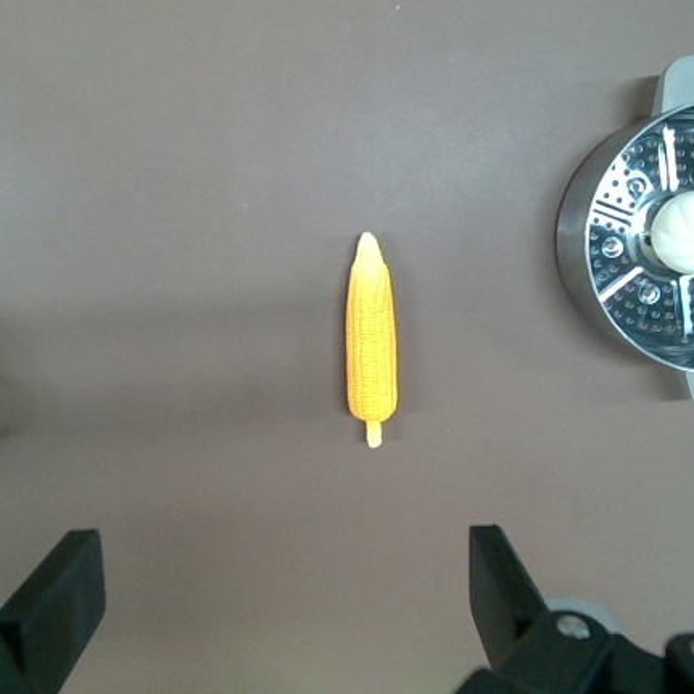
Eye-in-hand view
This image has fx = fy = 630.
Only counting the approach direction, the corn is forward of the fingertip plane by 17.3 in.
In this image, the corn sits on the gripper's right.
